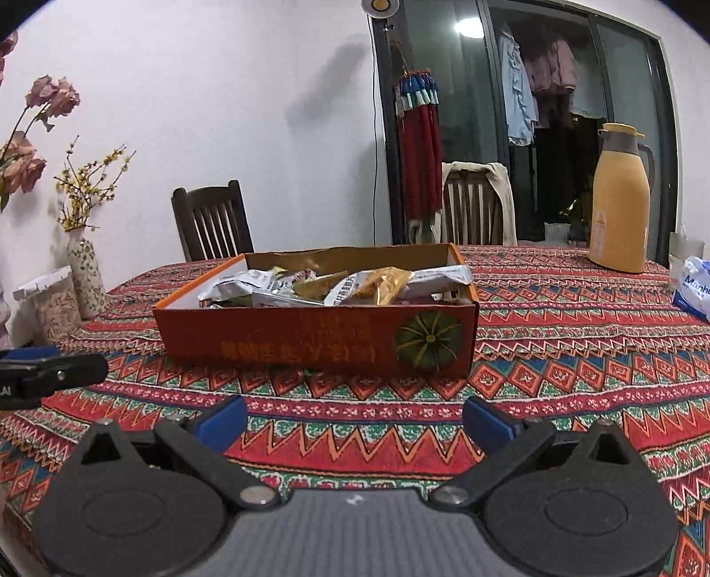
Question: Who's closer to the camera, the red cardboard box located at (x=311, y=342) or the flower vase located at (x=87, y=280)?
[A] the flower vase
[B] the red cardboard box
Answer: B

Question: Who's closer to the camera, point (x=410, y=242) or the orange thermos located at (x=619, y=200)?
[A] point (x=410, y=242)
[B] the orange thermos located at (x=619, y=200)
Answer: B

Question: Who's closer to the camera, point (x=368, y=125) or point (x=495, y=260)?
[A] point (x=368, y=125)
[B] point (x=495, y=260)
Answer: B

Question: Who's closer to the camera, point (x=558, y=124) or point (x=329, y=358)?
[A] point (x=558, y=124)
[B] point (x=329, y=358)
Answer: B

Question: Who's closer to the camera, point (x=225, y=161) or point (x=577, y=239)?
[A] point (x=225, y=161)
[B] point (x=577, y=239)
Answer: A

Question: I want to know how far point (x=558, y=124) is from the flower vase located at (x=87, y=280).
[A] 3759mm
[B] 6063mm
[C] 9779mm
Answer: A

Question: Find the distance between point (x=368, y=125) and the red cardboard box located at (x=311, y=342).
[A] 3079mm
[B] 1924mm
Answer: B

